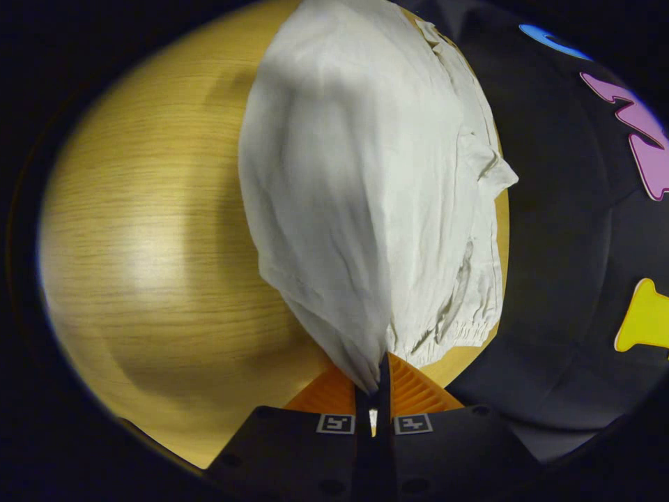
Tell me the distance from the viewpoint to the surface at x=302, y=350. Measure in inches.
It's 4.6 in away.
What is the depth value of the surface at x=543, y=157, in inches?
It's about 10.3 in away.
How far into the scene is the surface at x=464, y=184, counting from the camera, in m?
Close to 0.184 m.
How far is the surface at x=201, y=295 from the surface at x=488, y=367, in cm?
Around 63.4 cm, point to point.
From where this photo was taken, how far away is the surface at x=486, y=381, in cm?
Somewhere near 39.1 cm.
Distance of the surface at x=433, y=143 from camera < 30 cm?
Yes
